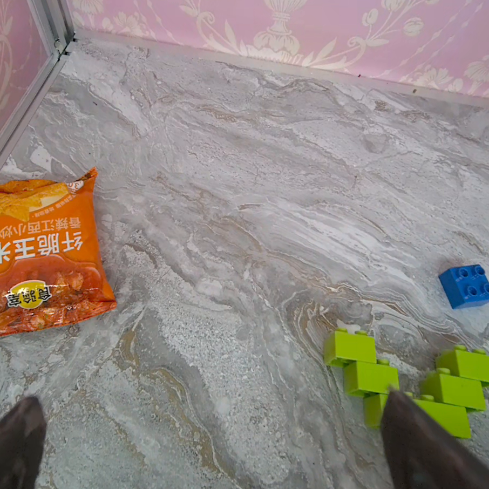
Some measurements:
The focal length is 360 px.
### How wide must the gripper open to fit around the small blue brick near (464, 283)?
about 0.037 meters

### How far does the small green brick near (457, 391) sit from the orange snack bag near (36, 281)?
about 0.338 meters

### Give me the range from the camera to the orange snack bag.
about 0.297 meters

